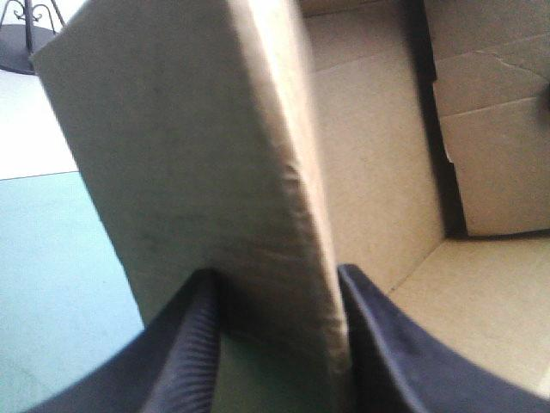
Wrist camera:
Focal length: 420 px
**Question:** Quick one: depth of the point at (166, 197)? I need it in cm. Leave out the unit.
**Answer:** 11.5

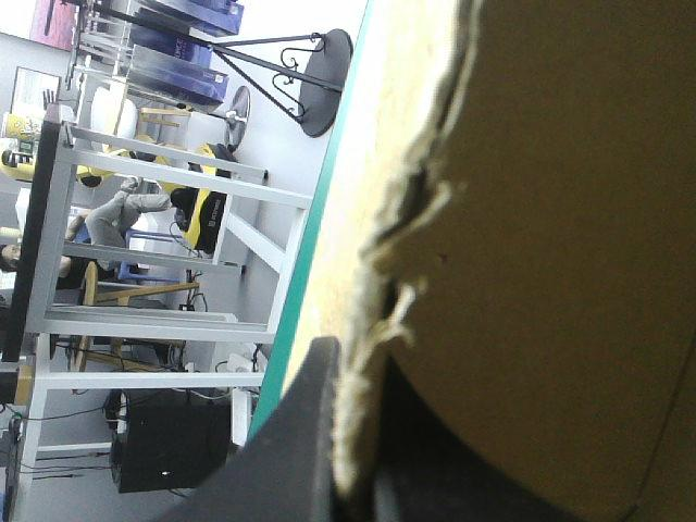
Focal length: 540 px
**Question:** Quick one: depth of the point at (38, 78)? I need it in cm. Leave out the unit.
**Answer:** 410.5

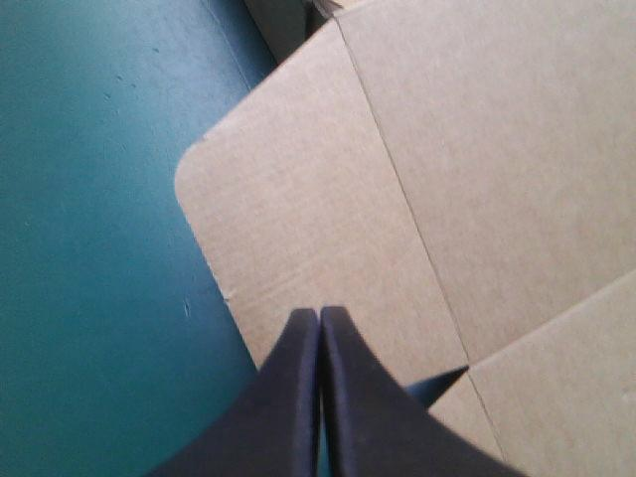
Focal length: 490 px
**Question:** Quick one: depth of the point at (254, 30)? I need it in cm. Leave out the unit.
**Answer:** 32.6

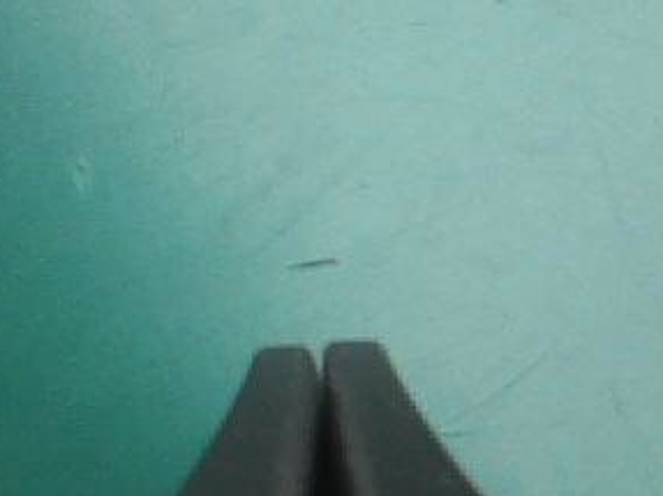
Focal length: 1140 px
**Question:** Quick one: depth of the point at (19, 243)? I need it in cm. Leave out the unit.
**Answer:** 22.6

